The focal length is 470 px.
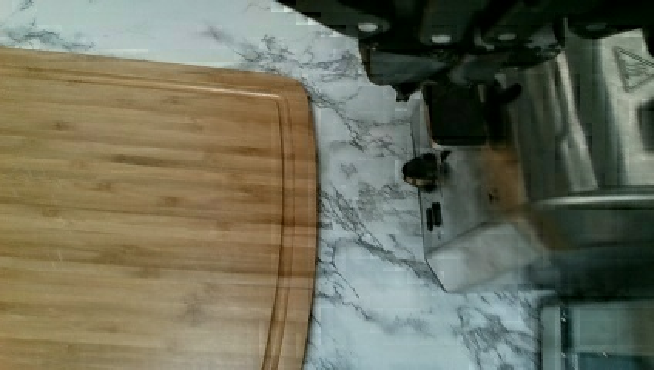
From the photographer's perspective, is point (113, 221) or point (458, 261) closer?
point (458, 261)

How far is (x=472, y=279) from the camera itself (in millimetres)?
288

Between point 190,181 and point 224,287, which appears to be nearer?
point 224,287

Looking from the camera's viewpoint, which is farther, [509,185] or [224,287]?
[224,287]

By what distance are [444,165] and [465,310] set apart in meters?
0.12

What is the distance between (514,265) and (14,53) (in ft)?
1.28

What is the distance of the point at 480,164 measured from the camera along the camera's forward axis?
24.9 cm

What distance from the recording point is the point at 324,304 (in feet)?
1.15

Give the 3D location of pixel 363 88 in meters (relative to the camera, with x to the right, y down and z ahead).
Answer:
(0.025, -0.078, 0.407)

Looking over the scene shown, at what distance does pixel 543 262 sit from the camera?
23.5cm

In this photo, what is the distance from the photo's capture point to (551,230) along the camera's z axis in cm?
21.2

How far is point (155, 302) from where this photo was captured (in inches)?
12.69

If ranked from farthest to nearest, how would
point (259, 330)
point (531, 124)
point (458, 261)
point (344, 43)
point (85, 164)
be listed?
1. point (344, 43)
2. point (85, 164)
3. point (259, 330)
4. point (458, 261)
5. point (531, 124)

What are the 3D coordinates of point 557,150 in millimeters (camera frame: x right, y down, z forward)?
(98, -13, 210)

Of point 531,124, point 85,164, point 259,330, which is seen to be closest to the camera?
point 531,124

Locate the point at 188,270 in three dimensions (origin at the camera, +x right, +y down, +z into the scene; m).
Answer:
(-0.101, 0.063, 0.331)

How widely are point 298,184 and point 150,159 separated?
11.1 centimetres

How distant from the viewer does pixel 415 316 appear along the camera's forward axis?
13.91 inches

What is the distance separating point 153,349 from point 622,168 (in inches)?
11.37

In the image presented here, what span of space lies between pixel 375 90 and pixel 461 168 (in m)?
0.16

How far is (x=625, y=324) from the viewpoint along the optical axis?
0.26m

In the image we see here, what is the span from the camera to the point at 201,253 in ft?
1.10

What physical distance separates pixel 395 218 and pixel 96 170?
226 mm
